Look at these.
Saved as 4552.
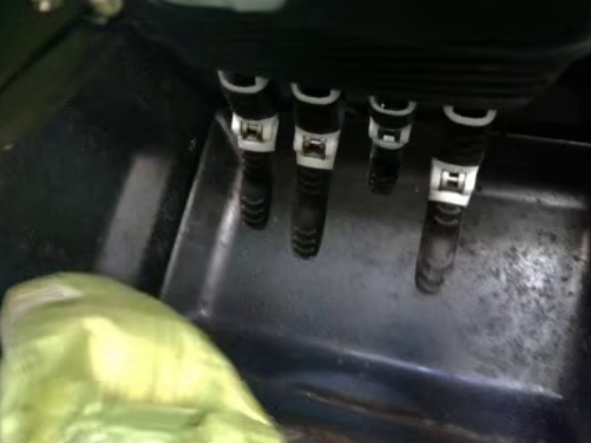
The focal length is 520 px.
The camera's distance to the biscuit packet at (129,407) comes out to 93 mm.
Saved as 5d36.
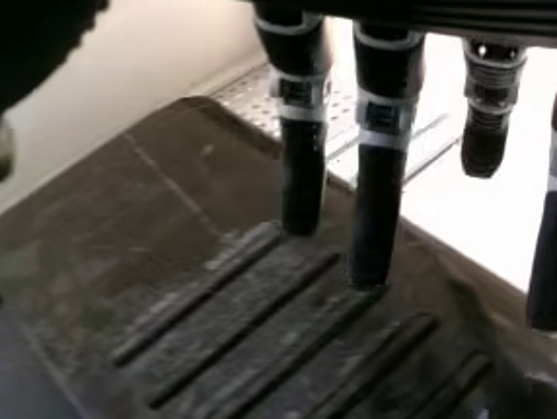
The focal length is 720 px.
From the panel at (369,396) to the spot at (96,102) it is 765 mm.
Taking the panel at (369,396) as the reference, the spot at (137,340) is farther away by 26 mm.
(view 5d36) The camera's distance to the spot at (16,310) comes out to 206 mm.
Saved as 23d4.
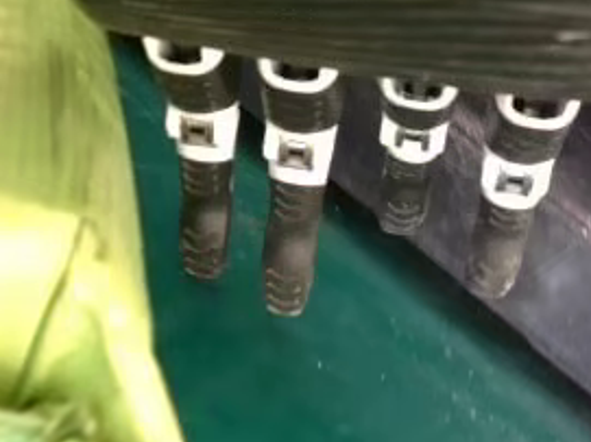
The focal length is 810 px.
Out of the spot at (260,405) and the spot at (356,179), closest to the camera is the spot at (260,405).
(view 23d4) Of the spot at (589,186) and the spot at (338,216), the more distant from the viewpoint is the spot at (338,216).
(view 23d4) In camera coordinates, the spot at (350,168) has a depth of 242 mm.
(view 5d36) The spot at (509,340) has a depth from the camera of 163 mm.
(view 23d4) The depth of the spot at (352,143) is 240 mm.
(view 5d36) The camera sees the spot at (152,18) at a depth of 875 mm.
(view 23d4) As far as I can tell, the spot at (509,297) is 222 mm from the camera.
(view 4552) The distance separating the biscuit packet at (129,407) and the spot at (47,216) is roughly 214 mm.
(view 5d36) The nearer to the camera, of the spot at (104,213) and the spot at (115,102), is the spot at (104,213).
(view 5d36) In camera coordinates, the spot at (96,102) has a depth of 868 mm.
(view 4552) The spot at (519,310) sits 281 mm from the camera.
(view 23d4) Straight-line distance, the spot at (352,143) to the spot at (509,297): 65 mm.
